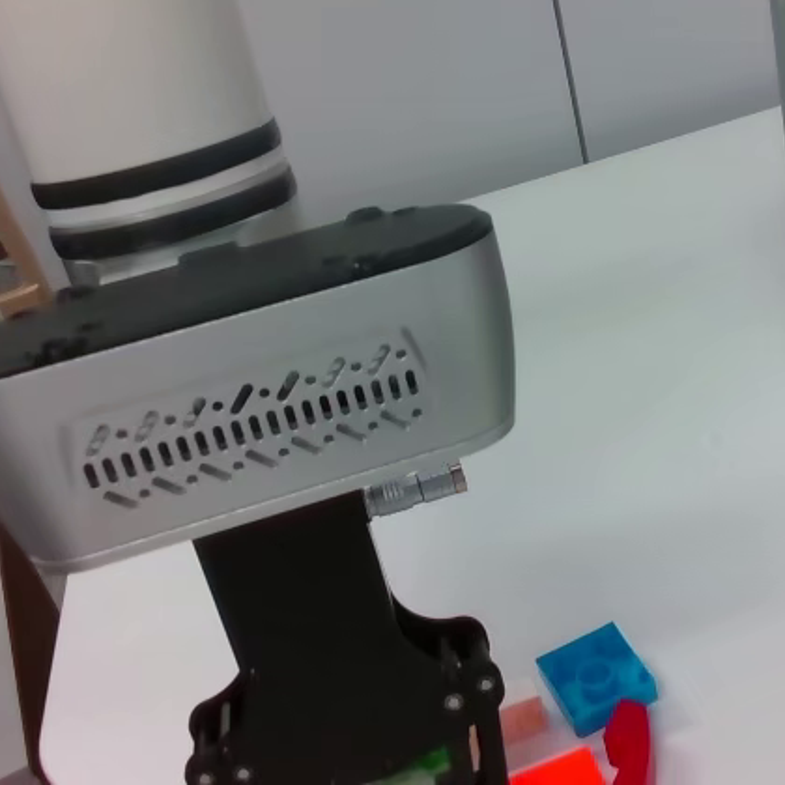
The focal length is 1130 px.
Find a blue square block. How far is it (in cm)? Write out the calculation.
Pixel: (595, 671)
Edges: (555, 700), (639, 658)
Apparent size = √((639 - 555)² + (700 - 658)²) = 94 px
Physical size ≈ 3.2 cm
Depth = focal length · physical size / apparent size = 1130 · 3.2 / 94 = 38.5 cm
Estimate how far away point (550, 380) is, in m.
0.57
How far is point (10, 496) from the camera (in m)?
0.20
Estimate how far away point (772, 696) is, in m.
0.38
